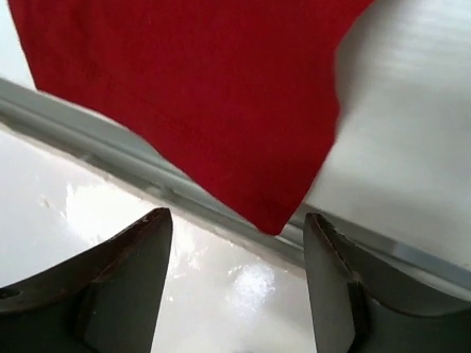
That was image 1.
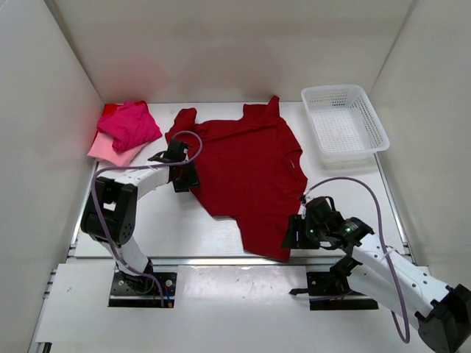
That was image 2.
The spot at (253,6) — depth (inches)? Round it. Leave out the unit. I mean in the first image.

6

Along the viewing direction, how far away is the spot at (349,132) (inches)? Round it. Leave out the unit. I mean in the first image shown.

6

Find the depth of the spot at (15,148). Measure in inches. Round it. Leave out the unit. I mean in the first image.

11

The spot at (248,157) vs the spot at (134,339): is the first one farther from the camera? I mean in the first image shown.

Yes.

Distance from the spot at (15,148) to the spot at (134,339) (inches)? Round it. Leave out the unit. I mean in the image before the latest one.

8

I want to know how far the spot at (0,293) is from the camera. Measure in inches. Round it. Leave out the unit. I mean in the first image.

3

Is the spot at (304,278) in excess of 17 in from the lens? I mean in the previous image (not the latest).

No.

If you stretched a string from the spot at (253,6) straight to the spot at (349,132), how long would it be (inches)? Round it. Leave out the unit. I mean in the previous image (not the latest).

2

